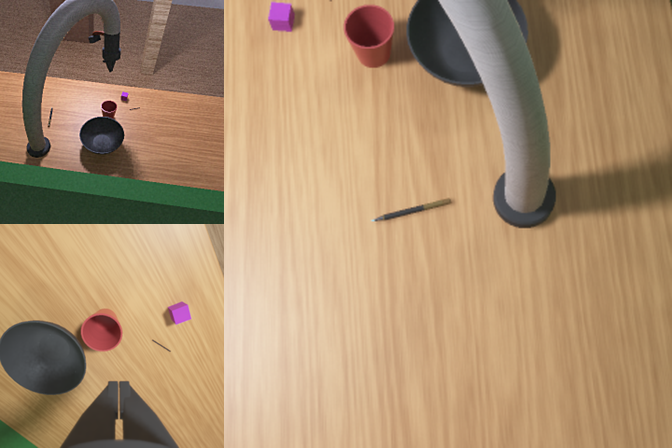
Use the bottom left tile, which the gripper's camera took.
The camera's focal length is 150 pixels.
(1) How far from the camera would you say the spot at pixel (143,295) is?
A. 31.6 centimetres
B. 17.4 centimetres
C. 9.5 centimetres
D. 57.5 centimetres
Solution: A
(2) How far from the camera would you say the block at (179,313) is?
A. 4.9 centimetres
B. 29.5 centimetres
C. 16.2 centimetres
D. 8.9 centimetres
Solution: B
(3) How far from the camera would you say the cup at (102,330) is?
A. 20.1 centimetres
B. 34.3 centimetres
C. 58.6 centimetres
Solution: B
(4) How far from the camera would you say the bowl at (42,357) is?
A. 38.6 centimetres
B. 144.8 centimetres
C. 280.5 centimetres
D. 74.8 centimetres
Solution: A
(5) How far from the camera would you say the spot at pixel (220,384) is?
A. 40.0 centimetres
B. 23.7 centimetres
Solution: A
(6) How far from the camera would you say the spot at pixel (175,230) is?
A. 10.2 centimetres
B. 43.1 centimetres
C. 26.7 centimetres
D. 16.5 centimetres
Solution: C
